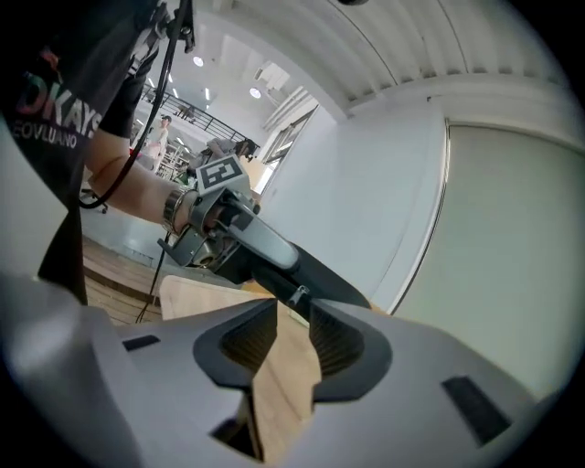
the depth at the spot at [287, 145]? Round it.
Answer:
Close to 3.4 m.
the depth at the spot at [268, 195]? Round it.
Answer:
Close to 2.2 m.
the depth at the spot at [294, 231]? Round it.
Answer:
Close to 1.3 m.
